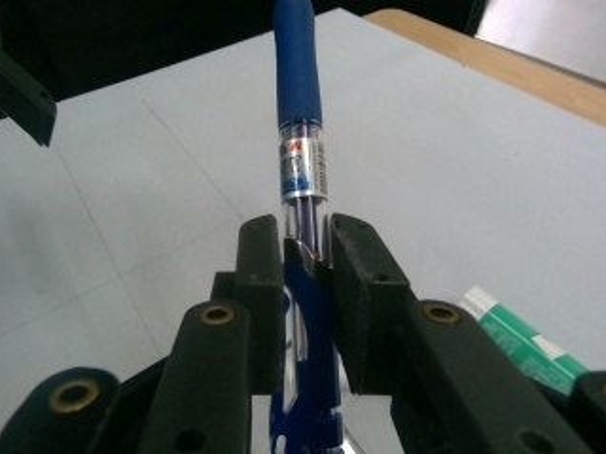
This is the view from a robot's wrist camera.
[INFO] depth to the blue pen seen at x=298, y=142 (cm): 11.3
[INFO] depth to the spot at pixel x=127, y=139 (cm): 35.3
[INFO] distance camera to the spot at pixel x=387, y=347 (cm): 7.9
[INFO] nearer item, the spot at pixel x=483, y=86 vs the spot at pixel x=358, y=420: spot at pixel x=358, y=420
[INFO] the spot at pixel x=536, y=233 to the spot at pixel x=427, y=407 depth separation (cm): 21.6
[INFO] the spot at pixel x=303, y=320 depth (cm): 9.4
